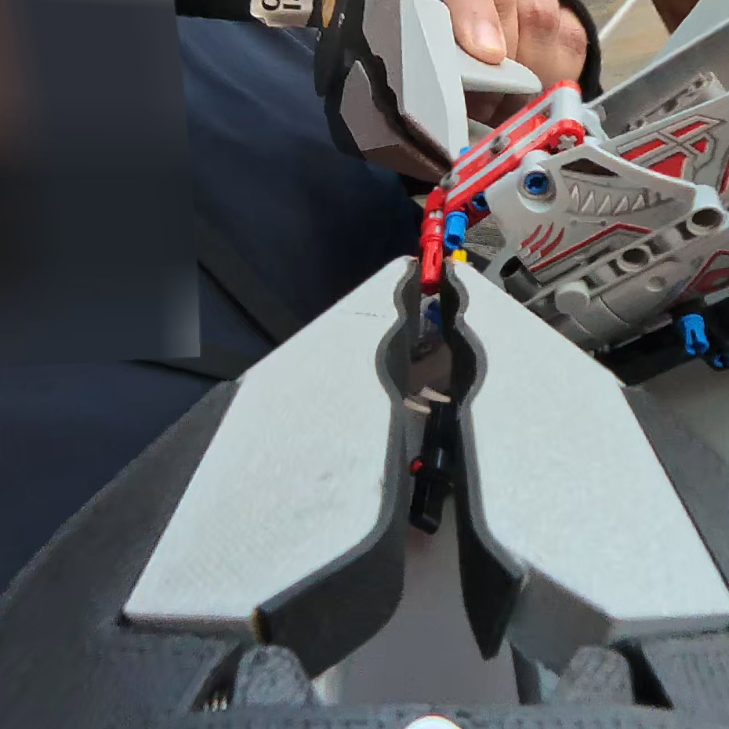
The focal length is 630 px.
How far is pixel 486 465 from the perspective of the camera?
0.081m

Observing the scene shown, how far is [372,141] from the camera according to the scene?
0.217 metres

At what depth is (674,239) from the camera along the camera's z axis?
13.5 cm

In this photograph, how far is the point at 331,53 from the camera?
0.257 m

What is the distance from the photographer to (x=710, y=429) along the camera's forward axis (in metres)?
0.166

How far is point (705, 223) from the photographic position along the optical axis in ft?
0.429

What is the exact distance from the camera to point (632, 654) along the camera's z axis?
6.1cm

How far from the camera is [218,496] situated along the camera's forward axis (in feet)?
0.264

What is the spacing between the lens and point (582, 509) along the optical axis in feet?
0.245
